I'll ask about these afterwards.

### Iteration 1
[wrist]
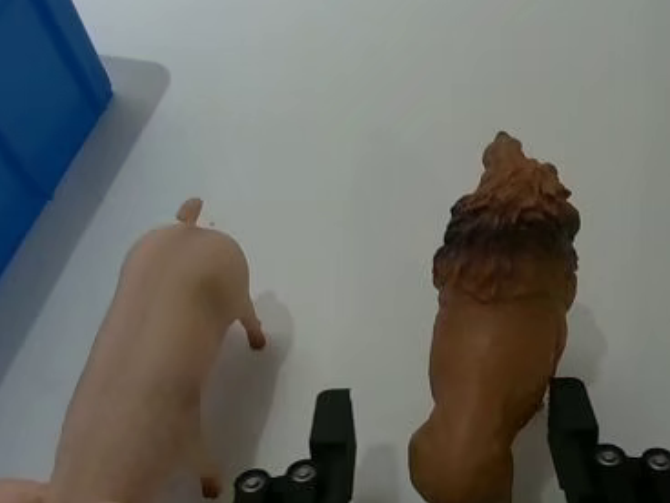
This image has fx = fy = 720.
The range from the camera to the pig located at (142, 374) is 16.8 cm.
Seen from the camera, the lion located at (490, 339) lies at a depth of 15.6 cm.
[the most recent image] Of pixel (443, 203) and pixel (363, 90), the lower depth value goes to pixel (443, 203).

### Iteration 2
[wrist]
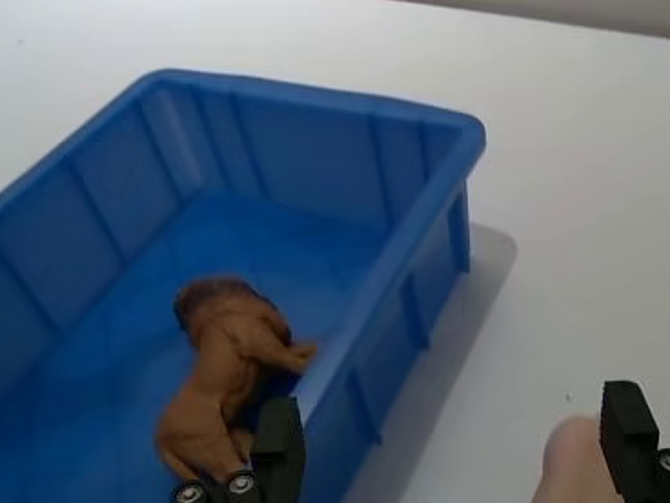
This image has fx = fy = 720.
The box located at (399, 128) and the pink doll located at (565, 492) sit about 16.9 cm from each other.
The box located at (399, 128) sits 30.9 cm from the camera.
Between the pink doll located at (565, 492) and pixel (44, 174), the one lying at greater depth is pixel (44, 174).
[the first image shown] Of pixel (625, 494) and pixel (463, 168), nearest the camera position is pixel (625, 494).

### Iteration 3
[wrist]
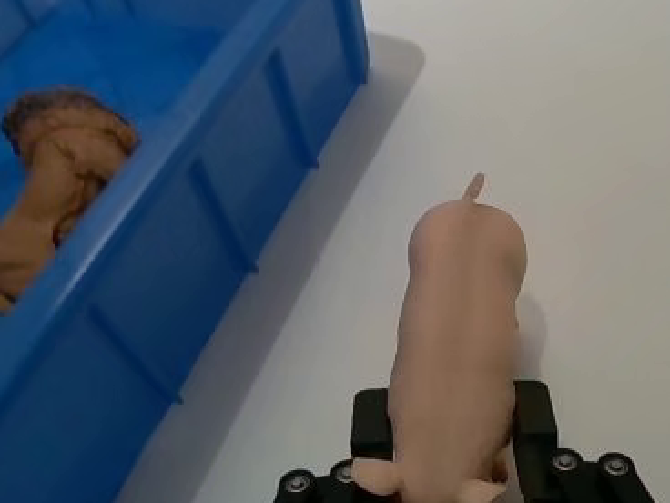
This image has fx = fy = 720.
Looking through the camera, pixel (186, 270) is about 20.4 cm away.
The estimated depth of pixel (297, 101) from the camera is 23.6 cm.

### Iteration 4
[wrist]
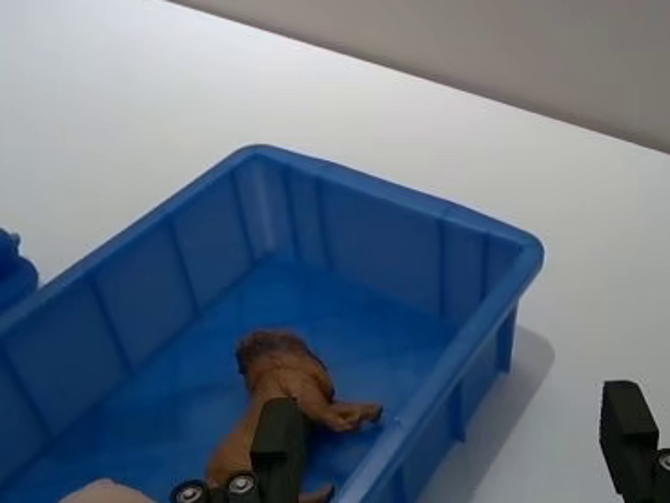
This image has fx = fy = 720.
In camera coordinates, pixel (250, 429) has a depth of 31.4 cm.
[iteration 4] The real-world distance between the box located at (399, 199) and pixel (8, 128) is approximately 37.2 cm.
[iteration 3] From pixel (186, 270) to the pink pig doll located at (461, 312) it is 8.0 cm.

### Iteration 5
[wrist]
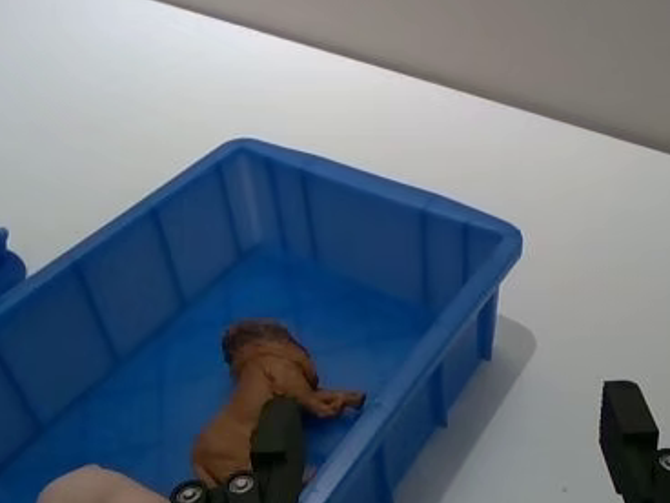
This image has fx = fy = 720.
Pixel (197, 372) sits 37.4 cm from the camera.
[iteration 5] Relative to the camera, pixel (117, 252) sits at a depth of 36.0 cm.
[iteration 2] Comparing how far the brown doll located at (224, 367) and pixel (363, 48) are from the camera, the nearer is the brown doll located at (224, 367).
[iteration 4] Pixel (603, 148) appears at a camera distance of 49.3 cm.
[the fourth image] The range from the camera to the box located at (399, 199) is 35.6 cm.
